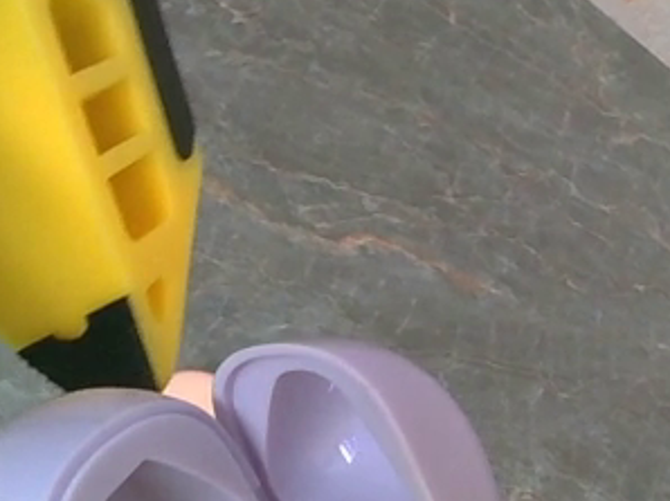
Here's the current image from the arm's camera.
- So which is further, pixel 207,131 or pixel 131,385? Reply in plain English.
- Comparing how far pixel 207,131 and pixel 131,385 are from the camera, the farther is pixel 207,131.
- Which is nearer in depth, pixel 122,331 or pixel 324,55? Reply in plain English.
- Between pixel 122,331 and pixel 324,55, the one more in the foreground is pixel 122,331.
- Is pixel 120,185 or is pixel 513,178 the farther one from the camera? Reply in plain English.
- Between pixel 120,185 and pixel 513,178, the object deeper in the scene is pixel 513,178.
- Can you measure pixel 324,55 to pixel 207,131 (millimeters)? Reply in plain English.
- The actual distance between pixel 324,55 and pixel 207,131 is close to 93 millimeters.
